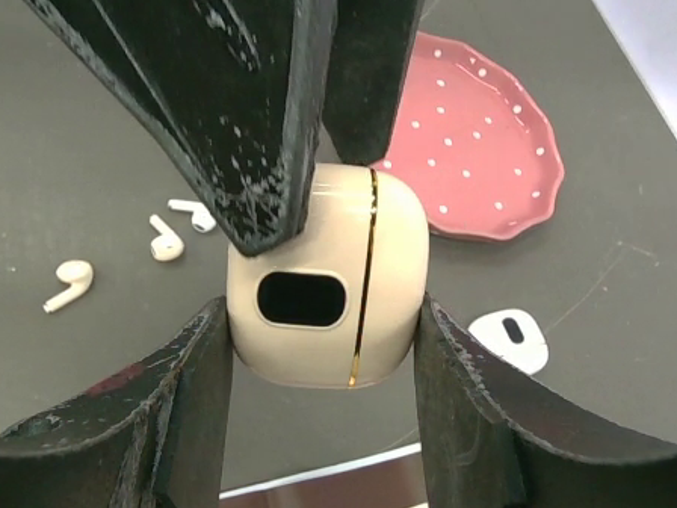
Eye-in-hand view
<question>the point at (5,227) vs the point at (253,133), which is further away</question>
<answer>The point at (5,227)</answer>
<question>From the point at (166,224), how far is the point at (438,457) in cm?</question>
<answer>~28.1 centimetres</answer>
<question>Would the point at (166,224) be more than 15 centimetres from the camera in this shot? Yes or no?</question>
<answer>Yes</answer>
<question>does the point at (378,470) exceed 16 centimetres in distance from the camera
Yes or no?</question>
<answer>Yes</answer>
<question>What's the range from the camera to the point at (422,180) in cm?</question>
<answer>~43.4 centimetres</answer>
